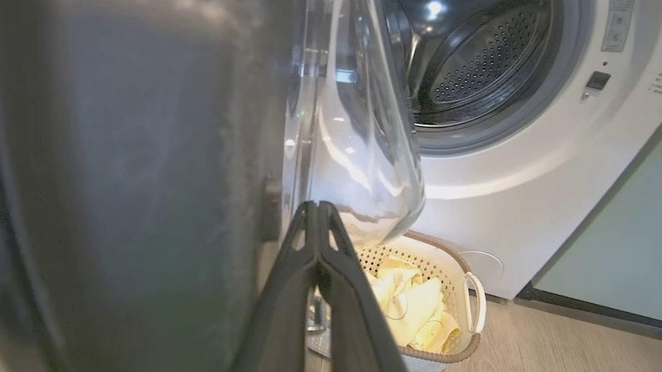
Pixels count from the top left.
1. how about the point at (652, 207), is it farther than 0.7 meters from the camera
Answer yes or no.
No
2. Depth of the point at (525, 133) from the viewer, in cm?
46.5 centimeters.
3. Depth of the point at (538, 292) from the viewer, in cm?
The camera is 66.0 centimeters from the point at (538, 292).
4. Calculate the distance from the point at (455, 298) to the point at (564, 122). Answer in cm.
It's about 32.5 centimeters.
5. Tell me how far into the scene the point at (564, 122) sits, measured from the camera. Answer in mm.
That's 441 millimeters.
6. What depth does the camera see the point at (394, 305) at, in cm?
Roughly 50.7 centimeters.
